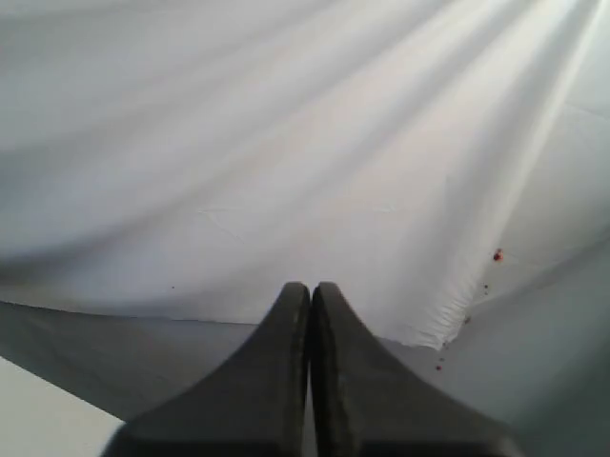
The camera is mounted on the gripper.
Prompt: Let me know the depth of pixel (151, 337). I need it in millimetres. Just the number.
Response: 1014

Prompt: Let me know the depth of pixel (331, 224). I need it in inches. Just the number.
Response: 33.8

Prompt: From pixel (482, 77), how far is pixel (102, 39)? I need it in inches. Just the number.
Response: 26.2

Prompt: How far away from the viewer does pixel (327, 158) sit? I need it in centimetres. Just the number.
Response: 83.0

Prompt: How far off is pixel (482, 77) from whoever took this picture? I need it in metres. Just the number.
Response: 0.740

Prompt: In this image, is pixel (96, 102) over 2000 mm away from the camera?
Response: Nope.

